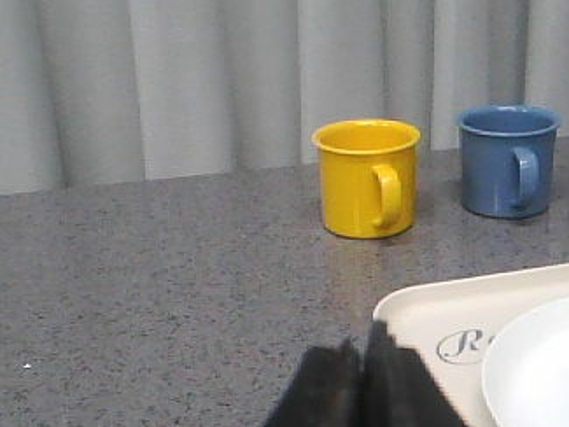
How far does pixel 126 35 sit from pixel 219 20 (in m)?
0.077

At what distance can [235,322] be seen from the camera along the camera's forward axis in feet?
1.681

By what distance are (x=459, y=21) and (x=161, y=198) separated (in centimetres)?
29.9

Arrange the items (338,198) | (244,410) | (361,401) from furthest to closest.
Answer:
(338,198) > (244,410) > (361,401)

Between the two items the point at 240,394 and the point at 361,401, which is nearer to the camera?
the point at 361,401

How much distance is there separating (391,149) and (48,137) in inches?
12.31

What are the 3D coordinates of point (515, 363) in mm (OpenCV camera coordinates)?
(118, 76, 430)

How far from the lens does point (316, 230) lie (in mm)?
635

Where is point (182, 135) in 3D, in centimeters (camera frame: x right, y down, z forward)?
(-8.7, -6.8, 75.6)

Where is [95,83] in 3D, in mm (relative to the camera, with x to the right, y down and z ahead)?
(-157, -109, 740)

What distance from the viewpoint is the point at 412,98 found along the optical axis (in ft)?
2.609

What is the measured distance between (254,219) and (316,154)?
143mm

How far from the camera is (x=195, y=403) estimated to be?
0.438m

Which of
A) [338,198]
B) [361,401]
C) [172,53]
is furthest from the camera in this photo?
[172,53]

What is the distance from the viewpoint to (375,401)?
0.110m

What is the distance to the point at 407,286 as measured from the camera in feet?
1.777

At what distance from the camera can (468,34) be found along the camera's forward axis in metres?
0.749

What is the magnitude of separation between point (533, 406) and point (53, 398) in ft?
0.793

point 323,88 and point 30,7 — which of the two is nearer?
point 30,7

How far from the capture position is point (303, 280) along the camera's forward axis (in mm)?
557

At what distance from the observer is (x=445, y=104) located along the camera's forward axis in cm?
77.8

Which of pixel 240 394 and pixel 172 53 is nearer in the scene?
pixel 240 394

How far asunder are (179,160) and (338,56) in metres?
0.166
